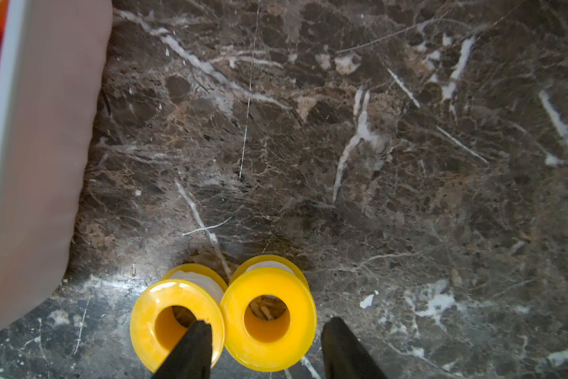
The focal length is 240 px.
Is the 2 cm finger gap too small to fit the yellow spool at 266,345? yes
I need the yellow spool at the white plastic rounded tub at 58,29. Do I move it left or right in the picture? left
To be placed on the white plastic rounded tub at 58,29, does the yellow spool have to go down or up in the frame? up
